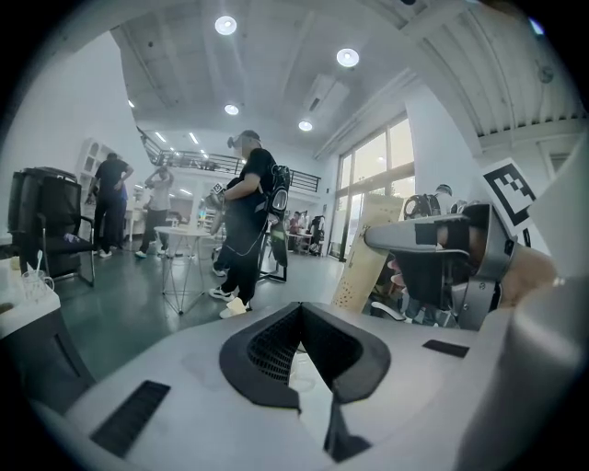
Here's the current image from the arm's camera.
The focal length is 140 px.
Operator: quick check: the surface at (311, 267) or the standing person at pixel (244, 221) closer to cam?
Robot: standing person at pixel (244, 221)
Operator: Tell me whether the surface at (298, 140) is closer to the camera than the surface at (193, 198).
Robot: no
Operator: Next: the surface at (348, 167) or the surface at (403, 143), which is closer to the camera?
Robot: surface at (403, 143)
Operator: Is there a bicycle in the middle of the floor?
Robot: No, there is no bicycle in the middle of the floor.
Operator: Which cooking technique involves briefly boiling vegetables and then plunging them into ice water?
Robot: Blanching.
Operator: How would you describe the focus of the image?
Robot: Somewhat soft and hazy.
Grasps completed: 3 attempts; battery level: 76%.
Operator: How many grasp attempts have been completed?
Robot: 3 grasp attempts have been completed.
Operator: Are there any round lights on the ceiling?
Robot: Yes, several round lights are visible on the ceiling.
